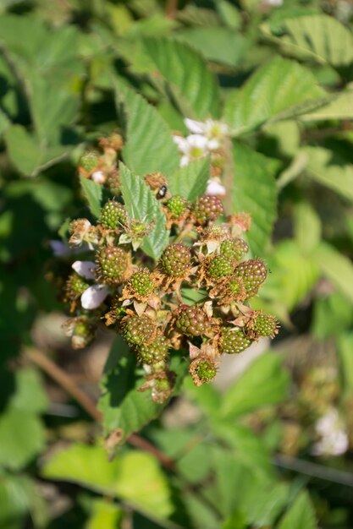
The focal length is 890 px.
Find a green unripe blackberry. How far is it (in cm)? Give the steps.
Position in the image: (251, 275)
Endpoints: (251, 296), (252, 259)
Apparent size = √((252 − 251)² + (296 − 259)²) = 37 px
Real size ≈ 1.4 cm
Distance from the camera = focal length × real size / apparent size = 890 × 1.4 / 37 = 33.7 cm
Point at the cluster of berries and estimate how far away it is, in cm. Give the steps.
Position in the image: (168, 286)
Endpoints: (69, 242), (276, 324)
Apparent size = √((276 − 69)² + (324 − 242)²) = 223 px
Real size ≈ 8.5 cm
Distance from the camera = focal length × real size / apparent size = 890 × 8.5 / 223 = 33.9 cm
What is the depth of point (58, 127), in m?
0.480
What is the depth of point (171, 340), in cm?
34.2
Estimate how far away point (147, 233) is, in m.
0.349
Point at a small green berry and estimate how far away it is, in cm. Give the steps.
Position in the image: (112, 264)
Endpoints: (108, 246), (115, 282)
Apparent size = √((115 − 108)² + (282 − 246)²) = 37 px
Real size ≈ 1.4 cm
Distance from the camera = focal length × real size / apparent size = 890 × 1.4 / 37 = 33.7 cm
